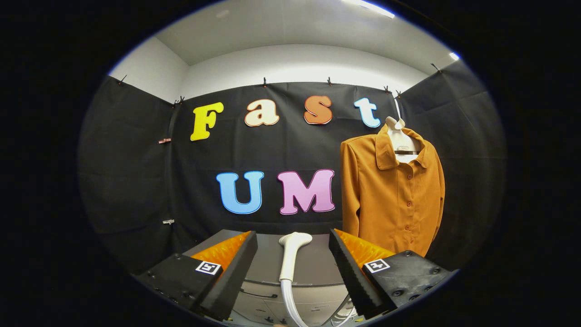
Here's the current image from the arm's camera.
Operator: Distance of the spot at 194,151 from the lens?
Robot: The depth is 93.1 centimeters.
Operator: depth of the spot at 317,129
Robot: Approximately 96.0 centimeters.
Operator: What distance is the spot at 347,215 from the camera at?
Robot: Depth: 40.9 centimeters.
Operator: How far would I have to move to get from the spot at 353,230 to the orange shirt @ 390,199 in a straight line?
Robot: I'd say 15.5 centimeters.
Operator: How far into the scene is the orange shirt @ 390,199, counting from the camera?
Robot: Maybe 37.7 centimeters.
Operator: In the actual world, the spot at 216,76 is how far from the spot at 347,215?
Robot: Just about 154.1 centimeters.
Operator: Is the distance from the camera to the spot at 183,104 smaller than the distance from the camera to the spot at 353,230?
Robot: No
